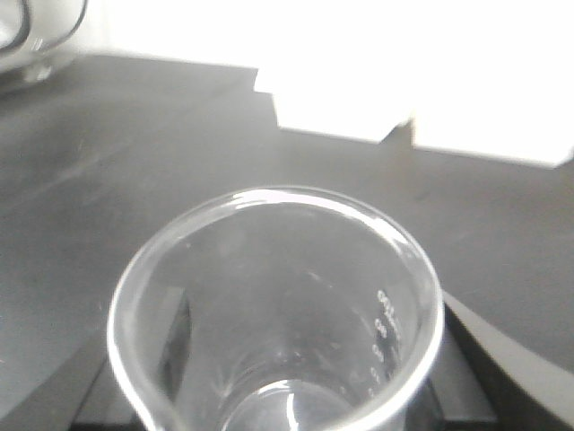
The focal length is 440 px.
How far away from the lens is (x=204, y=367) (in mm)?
112

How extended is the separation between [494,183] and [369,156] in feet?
0.391

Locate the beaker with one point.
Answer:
(279,297)

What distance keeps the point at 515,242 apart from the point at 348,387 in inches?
10.00

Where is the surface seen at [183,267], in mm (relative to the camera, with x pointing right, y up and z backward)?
(-24, -15, -103)

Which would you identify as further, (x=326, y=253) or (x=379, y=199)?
(x=379, y=199)

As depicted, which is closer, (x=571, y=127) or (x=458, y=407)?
(x=458, y=407)

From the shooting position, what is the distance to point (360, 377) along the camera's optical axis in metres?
0.114

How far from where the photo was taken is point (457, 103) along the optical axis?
1.181 feet

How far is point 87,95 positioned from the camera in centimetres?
63.6

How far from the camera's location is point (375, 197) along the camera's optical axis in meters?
0.388

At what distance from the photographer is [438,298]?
86 mm

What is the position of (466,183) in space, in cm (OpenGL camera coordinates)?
(16.1, 1.5, -39.6)

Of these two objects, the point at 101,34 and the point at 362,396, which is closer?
the point at 362,396

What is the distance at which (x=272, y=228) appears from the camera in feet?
0.364

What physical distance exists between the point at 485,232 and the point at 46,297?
32.7 cm

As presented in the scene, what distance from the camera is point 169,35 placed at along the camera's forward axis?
836 mm

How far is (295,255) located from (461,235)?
0.254 meters
